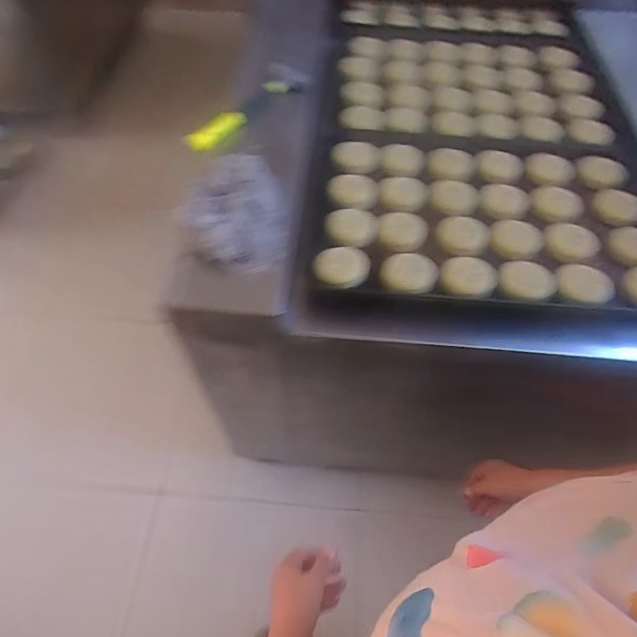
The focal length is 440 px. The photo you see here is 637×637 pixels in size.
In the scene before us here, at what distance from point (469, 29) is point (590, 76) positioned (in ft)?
1.10

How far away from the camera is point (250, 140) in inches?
32.30

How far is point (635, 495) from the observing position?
0.948 ft

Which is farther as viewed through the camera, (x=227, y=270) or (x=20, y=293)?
(x=20, y=293)

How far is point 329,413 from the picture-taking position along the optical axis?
36.41 inches

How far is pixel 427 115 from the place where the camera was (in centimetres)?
94.3

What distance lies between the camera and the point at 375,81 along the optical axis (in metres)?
1.01

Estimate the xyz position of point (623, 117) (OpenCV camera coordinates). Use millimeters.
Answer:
(645, -426, 926)

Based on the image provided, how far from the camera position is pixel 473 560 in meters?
0.30

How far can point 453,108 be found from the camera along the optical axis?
0.96 meters

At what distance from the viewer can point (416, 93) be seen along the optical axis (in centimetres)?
97.7

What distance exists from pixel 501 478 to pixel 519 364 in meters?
0.17

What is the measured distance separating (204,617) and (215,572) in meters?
0.12

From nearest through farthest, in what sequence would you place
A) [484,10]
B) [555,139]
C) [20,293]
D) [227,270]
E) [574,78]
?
[227,270] → [555,139] → [574,78] → [484,10] → [20,293]

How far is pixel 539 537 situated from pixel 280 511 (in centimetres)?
114.4

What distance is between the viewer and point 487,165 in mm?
850

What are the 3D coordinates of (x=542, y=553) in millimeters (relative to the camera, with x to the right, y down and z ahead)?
(146, 152, 284)

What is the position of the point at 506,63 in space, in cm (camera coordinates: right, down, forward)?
(47.4, -64.2, 110.3)

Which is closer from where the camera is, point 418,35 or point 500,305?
point 500,305

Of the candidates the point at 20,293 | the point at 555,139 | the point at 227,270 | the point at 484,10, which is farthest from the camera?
the point at 20,293

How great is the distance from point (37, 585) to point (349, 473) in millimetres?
992

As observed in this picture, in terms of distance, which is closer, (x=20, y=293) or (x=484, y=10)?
(x=484, y=10)

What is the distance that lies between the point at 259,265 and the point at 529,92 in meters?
0.80
